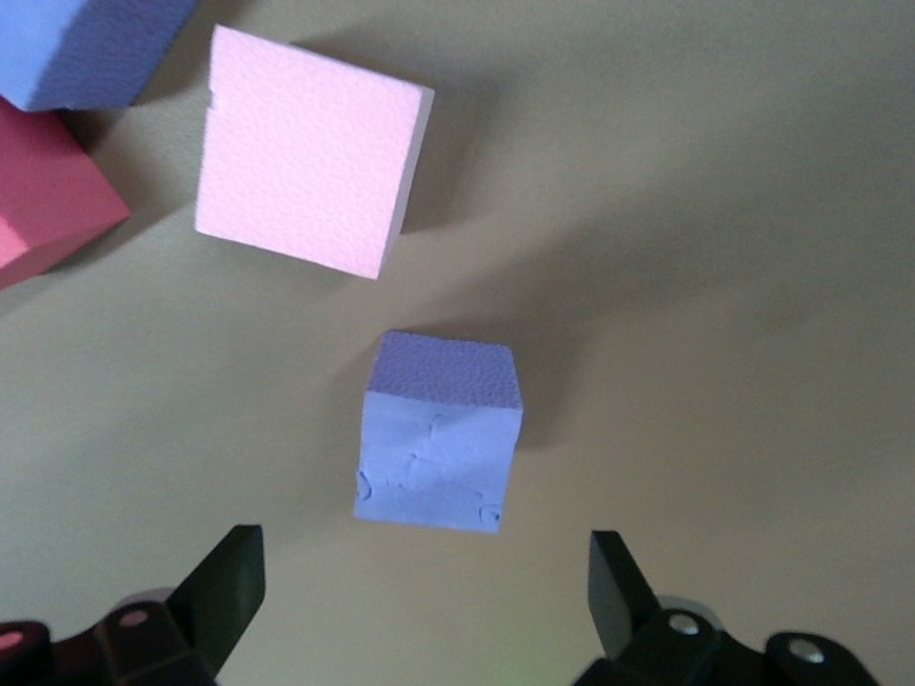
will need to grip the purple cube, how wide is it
about 60 millimetres
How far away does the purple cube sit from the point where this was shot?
about 212 millimetres
